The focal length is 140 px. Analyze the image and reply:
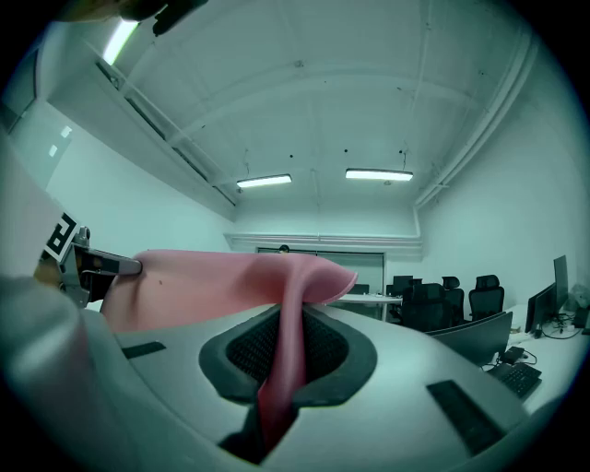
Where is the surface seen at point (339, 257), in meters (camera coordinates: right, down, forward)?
(1.169, 0.647, 3.492)

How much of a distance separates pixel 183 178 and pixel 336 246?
12.864 feet

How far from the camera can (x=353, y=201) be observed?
11.239ft

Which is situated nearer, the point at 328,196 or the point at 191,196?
the point at 191,196

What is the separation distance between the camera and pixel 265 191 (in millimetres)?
3816

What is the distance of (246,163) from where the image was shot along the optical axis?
286.9cm

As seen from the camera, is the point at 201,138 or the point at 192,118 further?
the point at 201,138

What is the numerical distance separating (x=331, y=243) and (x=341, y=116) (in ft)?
8.530

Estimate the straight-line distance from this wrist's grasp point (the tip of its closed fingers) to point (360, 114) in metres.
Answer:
2.562

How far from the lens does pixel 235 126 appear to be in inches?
79.24

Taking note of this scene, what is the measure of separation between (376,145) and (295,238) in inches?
100.75

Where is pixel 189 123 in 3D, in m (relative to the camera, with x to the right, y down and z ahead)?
(-1.887, -1.954, 1.752)

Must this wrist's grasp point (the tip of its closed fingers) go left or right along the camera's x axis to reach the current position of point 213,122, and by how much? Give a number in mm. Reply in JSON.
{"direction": "left", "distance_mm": 1438}

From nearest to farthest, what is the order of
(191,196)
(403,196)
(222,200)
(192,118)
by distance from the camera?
1. (192,118)
2. (191,196)
3. (403,196)
4. (222,200)

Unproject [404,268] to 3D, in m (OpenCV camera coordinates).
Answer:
(2.688, 0.884, 2.850)

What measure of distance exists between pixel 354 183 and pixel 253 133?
243.6 cm

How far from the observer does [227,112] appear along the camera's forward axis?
1598mm

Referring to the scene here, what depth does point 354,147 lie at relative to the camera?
7.220ft

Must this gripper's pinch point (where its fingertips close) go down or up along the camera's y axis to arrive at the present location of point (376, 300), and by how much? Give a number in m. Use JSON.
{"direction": "down", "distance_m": 1.262}

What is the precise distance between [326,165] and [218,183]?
269.1cm

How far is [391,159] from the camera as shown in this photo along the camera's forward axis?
7.325ft

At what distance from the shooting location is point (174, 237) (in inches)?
91.89

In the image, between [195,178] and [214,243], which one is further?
[214,243]

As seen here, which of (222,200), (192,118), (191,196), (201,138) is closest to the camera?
(192,118)

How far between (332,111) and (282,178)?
137.7cm

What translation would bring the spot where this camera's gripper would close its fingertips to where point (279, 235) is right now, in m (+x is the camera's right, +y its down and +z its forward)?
(-0.346, 0.012, 3.168)

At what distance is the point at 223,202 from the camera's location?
3874 mm
